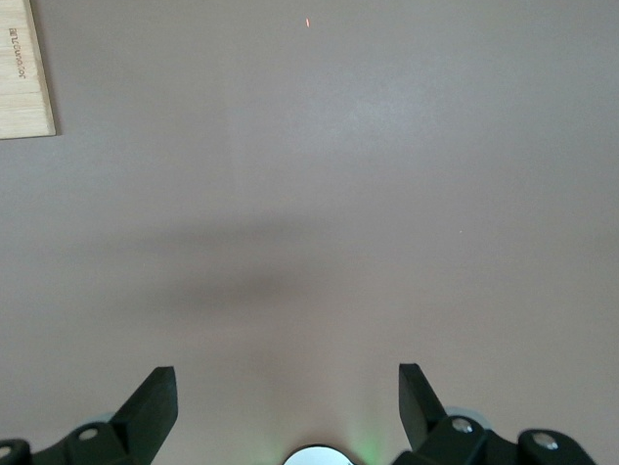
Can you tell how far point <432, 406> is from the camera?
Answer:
4.5 inches
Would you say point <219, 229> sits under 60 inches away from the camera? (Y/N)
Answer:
Y
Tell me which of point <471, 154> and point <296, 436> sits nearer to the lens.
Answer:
Point <471, 154>
